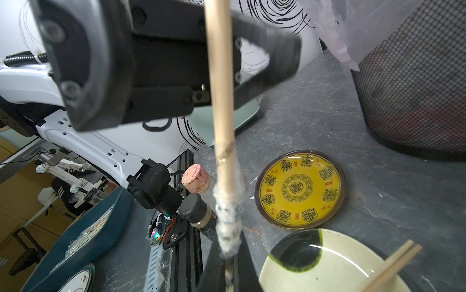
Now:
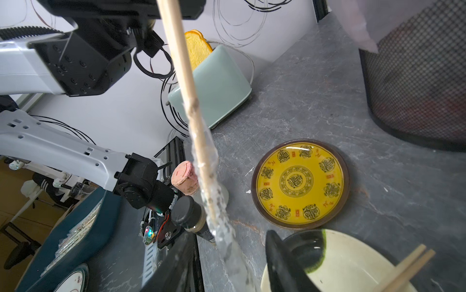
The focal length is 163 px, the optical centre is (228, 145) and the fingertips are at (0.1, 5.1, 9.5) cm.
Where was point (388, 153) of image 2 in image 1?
[383, 163]
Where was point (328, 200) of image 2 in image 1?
[326, 204]
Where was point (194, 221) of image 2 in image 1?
[199, 216]
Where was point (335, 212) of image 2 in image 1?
[331, 214]
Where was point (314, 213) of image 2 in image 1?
[313, 216]
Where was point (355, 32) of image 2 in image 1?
[339, 54]
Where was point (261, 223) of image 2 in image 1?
[262, 226]
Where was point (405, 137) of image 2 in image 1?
[399, 148]
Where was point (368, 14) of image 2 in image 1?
[347, 41]
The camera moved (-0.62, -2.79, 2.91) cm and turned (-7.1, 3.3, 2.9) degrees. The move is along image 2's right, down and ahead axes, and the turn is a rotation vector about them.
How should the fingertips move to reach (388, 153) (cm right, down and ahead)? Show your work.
Same point in image 1: (383, 163)
Lens distortion: small
With the camera's turn undone = (383, 163) rotated by (7.1, -3.3, -2.9) degrees = (366, 135)
Parallax in x = 366 - 388 = -22 px
Pixels from centre = 366 - 228 = 138 px
Depth = (focal length * move right - pixels from centre * move ahead) / parallax = (163 * (-0.62) - 138 * 2.91) / (-22) = (-101.06 - 401.58) / (-22) = -502.64 / (-22) = 22.8 cm
Right of the camera = (x - centre x) * depth / focal length = (388 - 228) * 22.8 / 163 = 22.4 cm
Down from the camera = (y - centre y) * depth / focal length = (153 - 145) * 22.8 / 163 = 1.1 cm
Offset = (right, down, depth) - fingertips = (22.4, 1.1, 22.8) - (0.1, 5.1, 9.5) = (22.3, -4.0, 13.3) cm
Between the fingers? no
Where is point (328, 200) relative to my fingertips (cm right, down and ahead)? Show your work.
Same point in image 1: (326, 204)
Lens distortion: small
With the camera's turn undone = (326, 204) rotated by (7.1, -3.3, -2.9) degrees = (313, 176)
Parallax in y = 176 - 200 = -24 px
Pixels from centre = 176 - 145 = 31 px
Depth = (focal length * move down - pixels from centre * move ahead) / parallax = (163 * (-2.79) - 31 * 2.91) / (-24) = (-454.77 - 90.21) / (-24) = -544.98 / (-24) = 22.7 cm
Right of the camera: about 13.9 cm
Down from the camera: about 7.2 cm
Offset = (right, down, depth) - fingertips = (13.9, 7.2, 22.7) - (0.1, 5.1, 9.5) = (13.8, 2.1, 13.2) cm
Between the fingers? no
